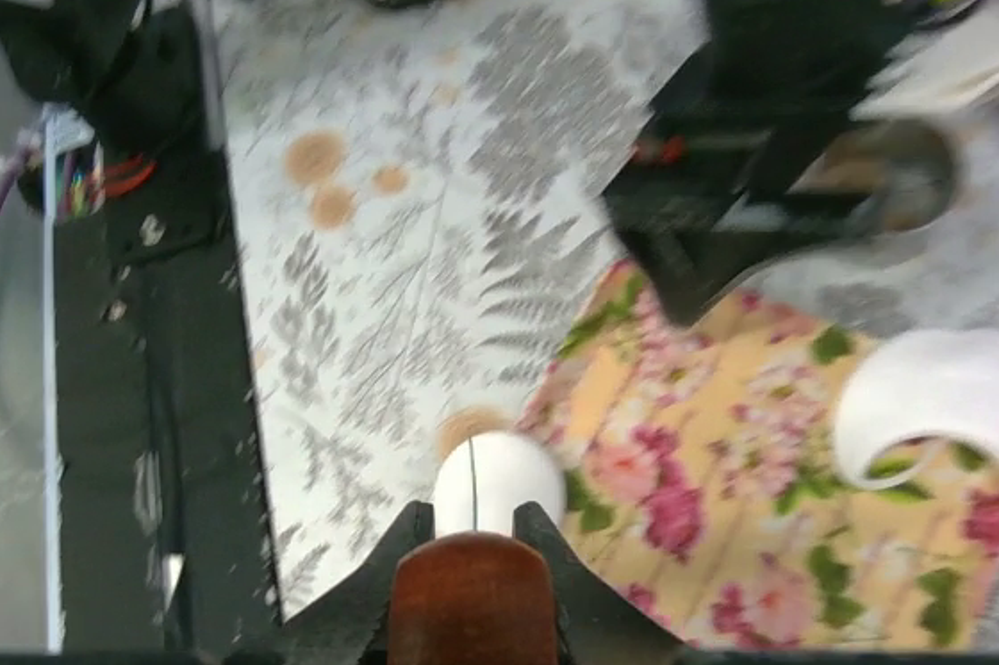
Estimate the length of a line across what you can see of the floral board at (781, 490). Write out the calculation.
Actual size ≈ 21.9 cm
Edge pixels: (537, 392), (995, 577)
Apparent size = √((995 − 537)² + (577 − 392)²) = 494 px
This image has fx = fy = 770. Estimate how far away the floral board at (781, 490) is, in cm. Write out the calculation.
Distance = focal length × actual size ÷ apparent size = 770 × 21.9 ÷ 494 = 34.1 cm
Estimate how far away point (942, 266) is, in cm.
38.1
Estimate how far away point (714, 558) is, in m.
0.354
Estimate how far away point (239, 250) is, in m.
0.466
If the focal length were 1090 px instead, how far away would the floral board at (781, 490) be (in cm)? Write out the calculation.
Distance = focal length × actual size ÷ apparent size = 1090 × 21.9 ÷ 494 = 48.3 cm
